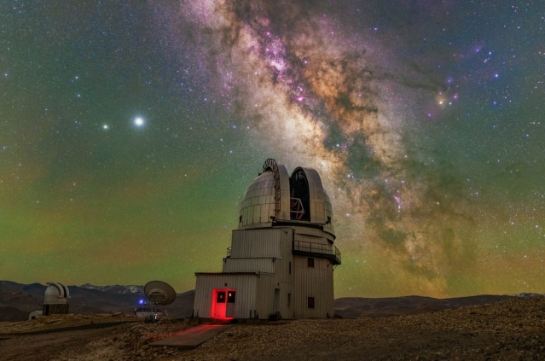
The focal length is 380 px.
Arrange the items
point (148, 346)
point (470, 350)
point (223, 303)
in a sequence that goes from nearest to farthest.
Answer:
point (470, 350), point (148, 346), point (223, 303)

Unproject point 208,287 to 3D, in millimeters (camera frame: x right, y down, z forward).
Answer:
(-4228, 7046, 24953)

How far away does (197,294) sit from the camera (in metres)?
25.1

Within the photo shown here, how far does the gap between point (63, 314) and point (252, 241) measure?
89.8ft

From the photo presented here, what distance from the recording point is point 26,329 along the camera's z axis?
3375 cm

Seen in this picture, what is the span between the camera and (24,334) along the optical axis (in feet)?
98.6

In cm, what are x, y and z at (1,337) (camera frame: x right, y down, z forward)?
(-2052, 1187, 2856)

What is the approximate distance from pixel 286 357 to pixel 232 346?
383 centimetres

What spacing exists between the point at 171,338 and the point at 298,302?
47.0 ft

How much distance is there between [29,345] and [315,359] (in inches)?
846

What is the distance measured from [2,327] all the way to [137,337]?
26.0 metres

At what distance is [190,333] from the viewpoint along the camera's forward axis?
61.9 feet

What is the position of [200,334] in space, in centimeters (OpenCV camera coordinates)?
(-347, 738, 1805)

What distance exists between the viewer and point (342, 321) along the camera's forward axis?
2134cm

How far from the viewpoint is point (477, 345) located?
9.99 metres

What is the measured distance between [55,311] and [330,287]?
1353 inches

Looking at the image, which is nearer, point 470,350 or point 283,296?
point 470,350

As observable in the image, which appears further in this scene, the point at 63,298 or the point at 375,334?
the point at 63,298

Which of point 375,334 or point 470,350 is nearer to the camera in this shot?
point 470,350

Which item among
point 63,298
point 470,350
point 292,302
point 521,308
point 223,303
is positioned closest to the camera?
point 470,350

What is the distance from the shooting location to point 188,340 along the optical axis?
655 inches

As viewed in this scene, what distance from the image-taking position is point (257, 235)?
29141 millimetres

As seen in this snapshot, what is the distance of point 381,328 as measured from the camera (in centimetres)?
1579
